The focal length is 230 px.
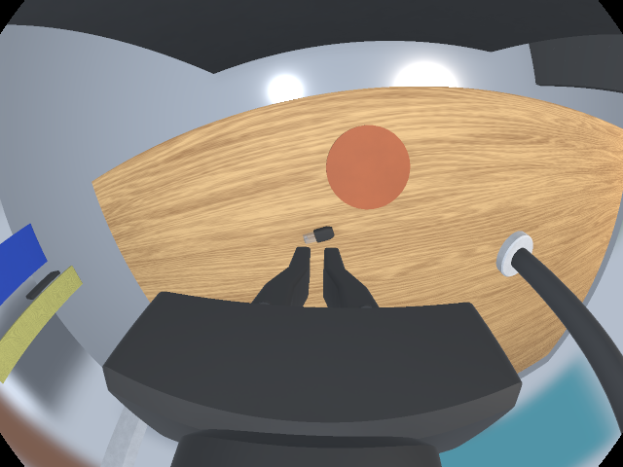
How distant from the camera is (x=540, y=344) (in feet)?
1.716

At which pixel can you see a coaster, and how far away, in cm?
[368,166], 26.0 cm

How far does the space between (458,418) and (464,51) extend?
1391mm

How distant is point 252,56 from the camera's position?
2.466 feet

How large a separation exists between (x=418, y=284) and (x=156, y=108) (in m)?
1.324

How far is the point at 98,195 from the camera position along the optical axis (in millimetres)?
276

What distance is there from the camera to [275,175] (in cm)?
27.1

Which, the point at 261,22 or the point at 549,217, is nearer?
the point at 549,217

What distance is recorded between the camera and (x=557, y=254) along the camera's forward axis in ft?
1.059

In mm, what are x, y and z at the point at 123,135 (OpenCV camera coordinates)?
(-1074, -558, 917)

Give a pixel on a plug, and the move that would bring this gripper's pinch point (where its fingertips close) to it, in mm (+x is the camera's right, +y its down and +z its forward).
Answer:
[319, 234], offset (7, -16, 157)

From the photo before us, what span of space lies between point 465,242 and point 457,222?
4.6cm

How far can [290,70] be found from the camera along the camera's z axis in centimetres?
82.8

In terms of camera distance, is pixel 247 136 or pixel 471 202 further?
pixel 471 202

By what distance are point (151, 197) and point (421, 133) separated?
1.250ft

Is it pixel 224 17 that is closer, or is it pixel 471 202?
pixel 471 202

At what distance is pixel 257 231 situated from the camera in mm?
304

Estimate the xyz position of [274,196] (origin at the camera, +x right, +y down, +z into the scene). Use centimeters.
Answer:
(-4.7, -4.7, 28.2)

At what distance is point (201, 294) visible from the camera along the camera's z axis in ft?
1.184
